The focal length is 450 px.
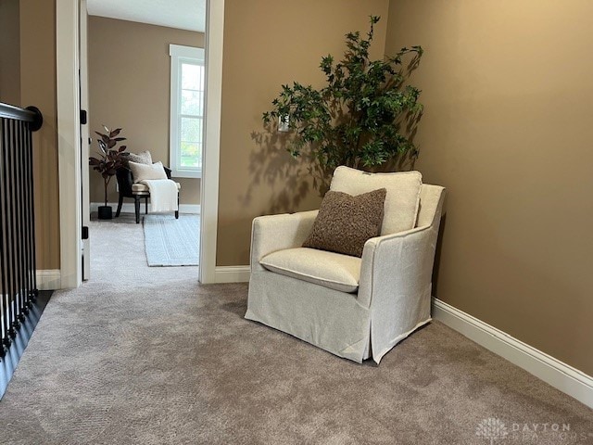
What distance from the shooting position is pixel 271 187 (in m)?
3.20

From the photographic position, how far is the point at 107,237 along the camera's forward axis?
449 centimetres

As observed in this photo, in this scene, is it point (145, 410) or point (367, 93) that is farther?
point (367, 93)

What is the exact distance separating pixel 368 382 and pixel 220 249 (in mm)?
1554

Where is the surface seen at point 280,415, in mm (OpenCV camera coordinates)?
(-59, 699, 1643)

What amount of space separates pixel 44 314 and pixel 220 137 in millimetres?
1469

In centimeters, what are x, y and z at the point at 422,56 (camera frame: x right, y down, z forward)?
(80, -106, 289)

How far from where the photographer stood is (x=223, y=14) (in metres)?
2.87

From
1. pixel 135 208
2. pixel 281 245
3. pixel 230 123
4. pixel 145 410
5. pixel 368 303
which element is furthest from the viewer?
pixel 135 208

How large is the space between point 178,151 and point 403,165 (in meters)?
4.14

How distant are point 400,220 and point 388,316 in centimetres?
55

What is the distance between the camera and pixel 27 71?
2.61 m

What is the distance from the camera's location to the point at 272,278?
240 cm

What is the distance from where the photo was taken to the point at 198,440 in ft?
4.84

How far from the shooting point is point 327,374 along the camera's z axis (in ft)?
6.47

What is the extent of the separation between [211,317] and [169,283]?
0.70 m

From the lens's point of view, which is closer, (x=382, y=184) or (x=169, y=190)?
(x=382, y=184)

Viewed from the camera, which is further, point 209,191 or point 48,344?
point 209,191

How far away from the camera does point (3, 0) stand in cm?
259

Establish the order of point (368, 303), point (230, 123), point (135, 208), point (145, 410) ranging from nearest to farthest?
point (145, 410) → point (368, 303) → point (230, 123) → point (135, 208)

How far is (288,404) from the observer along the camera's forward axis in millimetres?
1716

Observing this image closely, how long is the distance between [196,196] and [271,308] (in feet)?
14.4

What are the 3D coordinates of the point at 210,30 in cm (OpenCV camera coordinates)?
(-54, -121, 285)
